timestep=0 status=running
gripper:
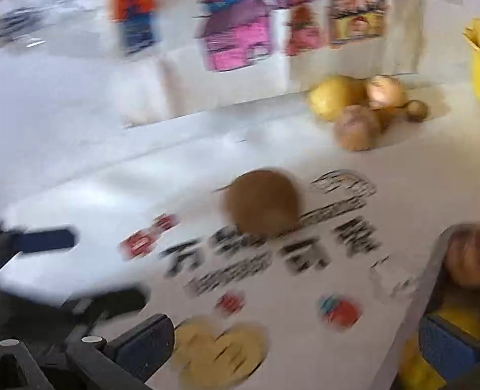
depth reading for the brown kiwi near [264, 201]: 11 inches
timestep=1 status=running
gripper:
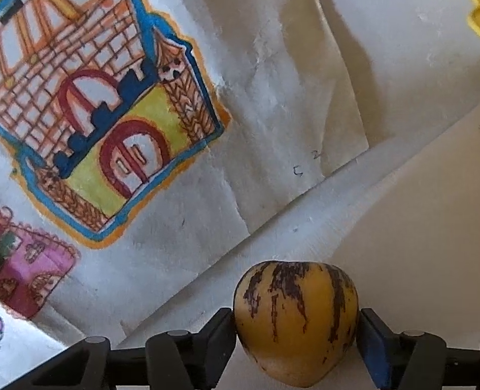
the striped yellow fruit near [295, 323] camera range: 5 inches
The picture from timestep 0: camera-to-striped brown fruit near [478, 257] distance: 9 inches
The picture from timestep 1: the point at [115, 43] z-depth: 5 inches
